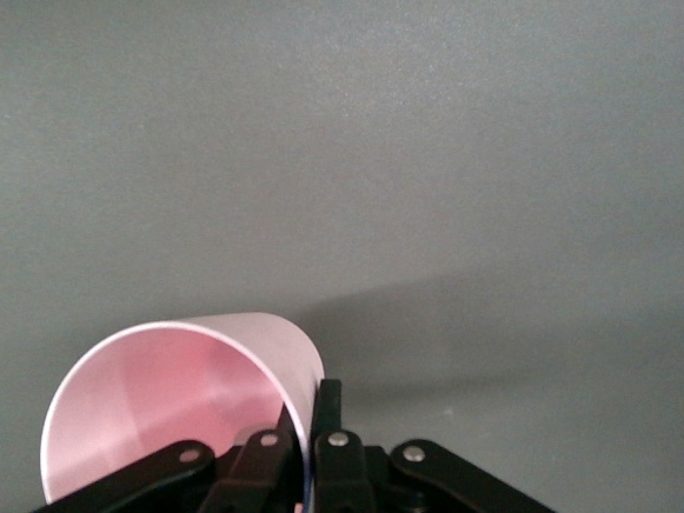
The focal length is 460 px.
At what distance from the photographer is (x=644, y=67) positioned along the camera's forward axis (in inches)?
9.05

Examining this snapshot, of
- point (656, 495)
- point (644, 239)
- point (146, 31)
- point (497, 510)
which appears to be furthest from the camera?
point (656, 495)

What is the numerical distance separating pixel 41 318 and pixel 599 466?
318 mm

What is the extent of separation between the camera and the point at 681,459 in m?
0.26

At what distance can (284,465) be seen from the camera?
0.11 m

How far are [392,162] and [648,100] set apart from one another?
0.13 meters

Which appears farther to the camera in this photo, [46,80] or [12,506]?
[12,506]

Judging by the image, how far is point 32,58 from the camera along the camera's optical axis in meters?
0.22

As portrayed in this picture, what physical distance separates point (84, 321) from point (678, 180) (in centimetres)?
32.2

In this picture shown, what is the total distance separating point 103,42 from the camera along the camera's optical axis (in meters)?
0.22

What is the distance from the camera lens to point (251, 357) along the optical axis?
12.9cm

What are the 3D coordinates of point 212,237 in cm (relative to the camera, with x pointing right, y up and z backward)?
(-6.7, 1.0, -23.5)

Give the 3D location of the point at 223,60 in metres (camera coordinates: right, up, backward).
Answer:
(-0.059, 0.097, -0.224)

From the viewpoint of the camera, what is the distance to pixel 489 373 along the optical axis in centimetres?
24.9

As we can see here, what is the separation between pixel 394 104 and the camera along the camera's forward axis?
0.23m

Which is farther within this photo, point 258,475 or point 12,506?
point 12,506

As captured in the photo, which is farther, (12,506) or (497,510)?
(12,506)

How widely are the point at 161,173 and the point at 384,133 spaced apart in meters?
0.12

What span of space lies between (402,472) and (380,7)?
0.684ft

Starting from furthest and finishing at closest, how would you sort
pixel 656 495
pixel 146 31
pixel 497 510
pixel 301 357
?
pixel 656 495 → pixel 146 31 → pixel 301 357 → pixel 497 510

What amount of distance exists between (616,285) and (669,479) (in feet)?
0.39

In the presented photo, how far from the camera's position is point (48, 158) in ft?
0.75

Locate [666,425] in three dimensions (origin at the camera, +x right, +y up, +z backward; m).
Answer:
(0.182, -0.095, -0.256)
